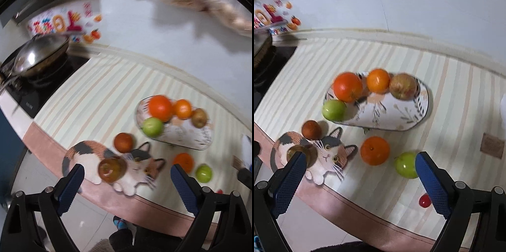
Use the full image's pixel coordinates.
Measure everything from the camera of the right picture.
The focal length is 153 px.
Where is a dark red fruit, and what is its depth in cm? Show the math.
Position in the image: (311, 130)
Endpoints: (311, 120), (311, 140)
Span in pixels = 140 - 120 = 20 px
Real span ≈ 5.0 cm
Distance from the camera = focal length · real span / span in pixels = 153 · 5.0 / 20 = 38.2 cm
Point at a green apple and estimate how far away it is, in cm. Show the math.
Position in the image: (333, 110)
Endpoints: (321, 109), (347, 111)
Span in pixels = √((347 - 321)² + (111 - 109)²) = 26 px
Real span ≈ 6.0 cm
Distance from the camera = focal length · real span / span in pixels = 153 · 6.0 / 26 = 35.3 cm
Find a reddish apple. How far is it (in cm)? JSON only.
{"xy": [403, 86], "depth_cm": 32.0}
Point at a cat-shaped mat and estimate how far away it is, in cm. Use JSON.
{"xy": [324, 154], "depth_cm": 37.7}
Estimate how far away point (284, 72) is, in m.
0.592
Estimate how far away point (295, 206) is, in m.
1.062
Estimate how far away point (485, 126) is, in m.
0.278
